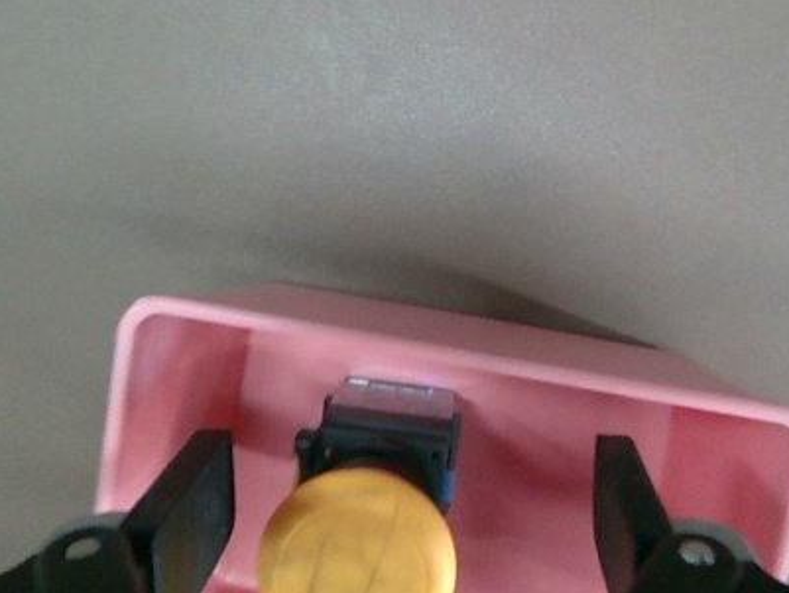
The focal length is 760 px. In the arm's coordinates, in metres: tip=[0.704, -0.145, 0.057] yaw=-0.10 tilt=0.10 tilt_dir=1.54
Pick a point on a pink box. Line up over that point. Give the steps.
Pink box: pixel (465, 351)
Spot straight below the gripper: (419, 465)
Gap right in the image ≈ 0.010 m
Gap up in the image ≈ 0.026 m
Image right, in the arm's axes = (cos(yaw), sin(yaw)) = (cos(-0.10), sin(-0.10)) = (0.995, -0.100)
Image up, in the arm's axes = (-sin(yaw), cos(yaw)) = (0.100, 0.995)
Move = gap right · image right + gap up · image up = 0.010 · (0.995, -0.100) + 0.026 · (0.100, 0.995) = (0.013, 0.025) m
Target = tip + move = (0.704, -0.145) + (0.013, 0.025) = (0.717, -0.120) m
Distance to move = √(0.013² + 0.025²) = 0.028 m
Already lined up (within 0.02 m)? 0.028 ≥ 0.02, so no
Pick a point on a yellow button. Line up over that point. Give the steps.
Yellow button: pixel (357, 564)
Spot straight below the gripper: (419, 465)
Gap right in the image ≈ -0.010 m
Gap up in the image ≈ -0.010 m
Image right, in the arm's axes = (cos(yaw), sin(yaw)) = (cos(-0.10), sin(-0.10)) = (0.995, -0.100)
Image up, in the arm's axes = (-sin(yaw), cos(yaw)) = (0.100, 0.995)
Move = gap right · image right + gap up · image up = -0.010 · (0.995, -0.100) + (-0.010) · (0.100, 0.995) = (-0.011, -0.009) m
Target = tip + move = (0.704, -0.145) + (-0.011, -0.009) = (0.693, -0.154) m
Distance to move = √((-0.011)² + (-0.009)²) = 0.014 m
Already lined up (within 0.02 m)? 0.014 < 0.02, so yes
